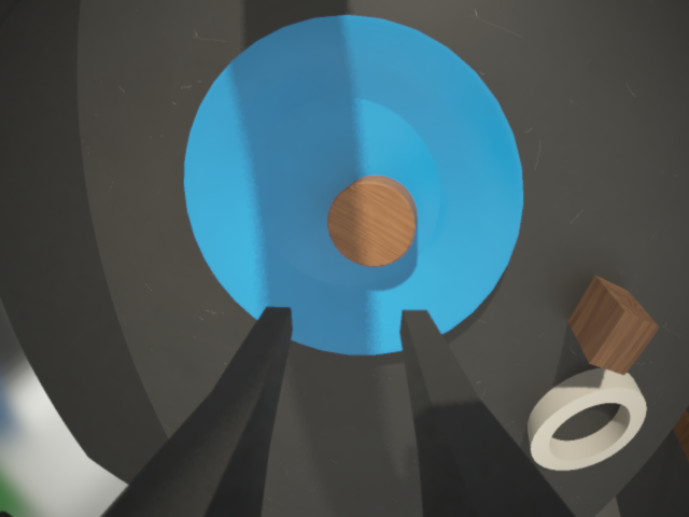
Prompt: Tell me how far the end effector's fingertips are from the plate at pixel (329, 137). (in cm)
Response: 13.2 cm

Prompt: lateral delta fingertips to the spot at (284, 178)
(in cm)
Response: Left 4.0 cm

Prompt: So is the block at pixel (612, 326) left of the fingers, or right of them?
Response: Right

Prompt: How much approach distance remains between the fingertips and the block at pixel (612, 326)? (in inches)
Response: 1.7 in

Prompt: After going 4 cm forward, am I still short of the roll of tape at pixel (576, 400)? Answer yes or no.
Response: Yes

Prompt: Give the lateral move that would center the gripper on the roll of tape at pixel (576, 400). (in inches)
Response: Right 6.7 in

